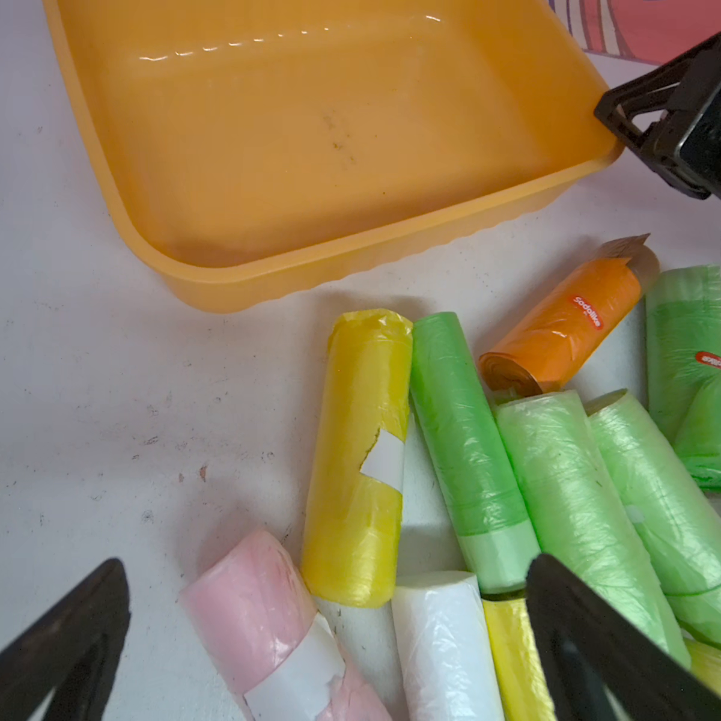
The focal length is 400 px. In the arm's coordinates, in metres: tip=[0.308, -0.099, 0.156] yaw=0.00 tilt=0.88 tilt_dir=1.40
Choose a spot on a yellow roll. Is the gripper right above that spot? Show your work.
Yellow roll: at (358, 455)
Where the gripper would land: (281, 560)
Offset right in the picture ≈ 0.038 m
Offset up in the picture ≈ 0.045 m
Picture right, in the arm's axes = (cos(yaw), sin(yaw)) = (cos(0.00), sin(0.00)) = (1.000, 0.000)
Picture up, in the arm's axes = (-sin(yaw), cos(yaw)) = (0.000, 1.000)
Move = offset right × picture right + offset up × picture up = 0.038 × (1.000, 0.000) + 0.045 × (0.000, 1.000) = (0.038, 0.045) m
New position = tip + move = (0.308, -0.099) + (0.038, 0.045) = (0.346, -0.054) m
Length of the move = √(0.038² + 0.045²) = 0.059 m
Lined up (within 0.02 m)? 0.059 ≥ 0.02, so no
